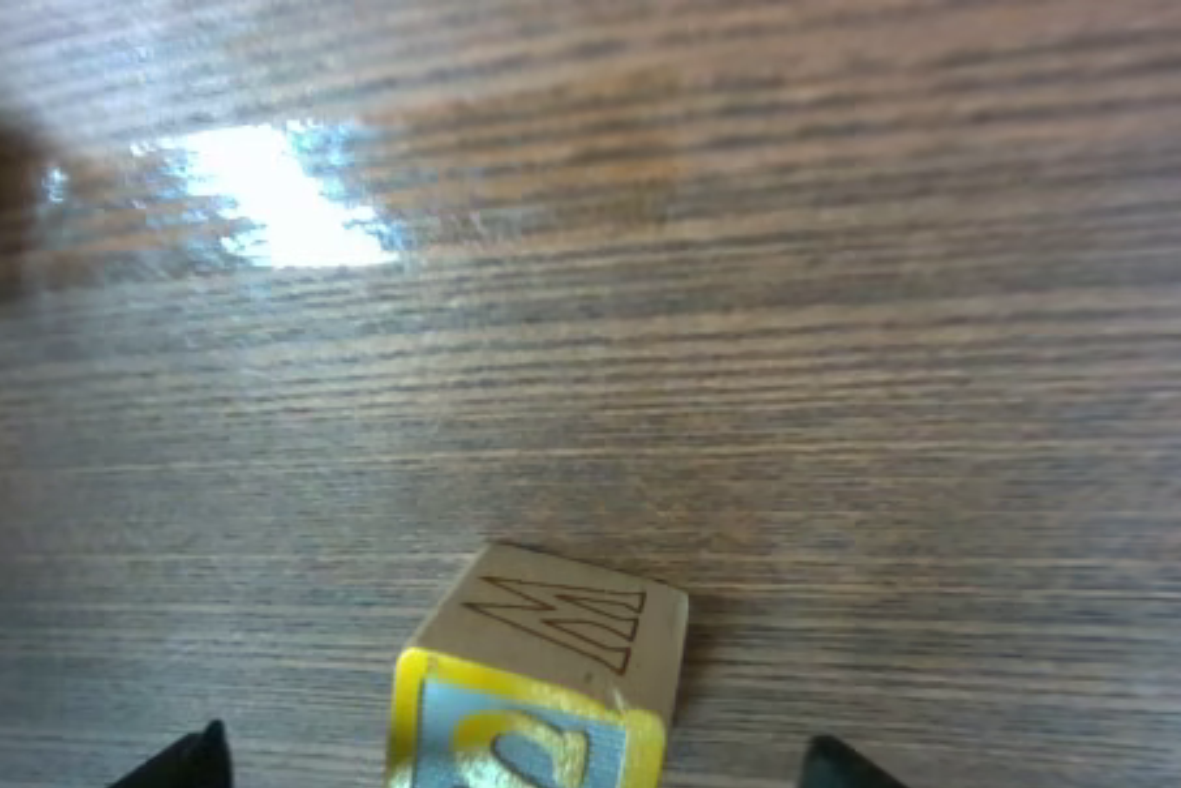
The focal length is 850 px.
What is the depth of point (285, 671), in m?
0.134
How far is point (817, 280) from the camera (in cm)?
9.6
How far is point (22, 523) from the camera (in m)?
0.139
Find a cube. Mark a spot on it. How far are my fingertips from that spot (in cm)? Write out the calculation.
Where the fingertips would meet: at (511, 778), depth ~ 9.5 cm
Cube: at (535, 674), depth ~ 8.8 cm
Forward = object depth - fingertip depth = 8.8 - 9.5 = -0.7 cm
Right of the fingertips ~ 0.3 cm
Down from the fingertips ~ -1.3 cm
Total distance = sqrt(forward**2 + right**2 + down**2) = sqrt((-0.7)**2 + 0.3**2 + (-1.3)**2) = 1.5 cm
